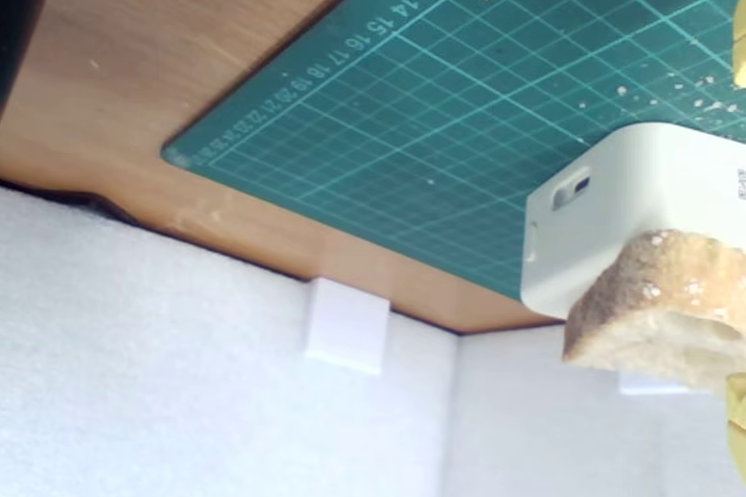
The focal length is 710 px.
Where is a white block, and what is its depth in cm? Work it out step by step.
Location: (346, 321)
Opposite edges: (339, 365), (352, 287)
Apparent span = sqrt((352 - 339)^2 + (365 - 287)^2) = 79 px
True span ≈ 6.8 cm
Depth = focal length * true span / apparent span = 710 * 6.8 / 79 = 61.1 cm
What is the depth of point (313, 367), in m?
0.60
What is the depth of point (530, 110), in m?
0.32
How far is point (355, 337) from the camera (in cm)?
61.5
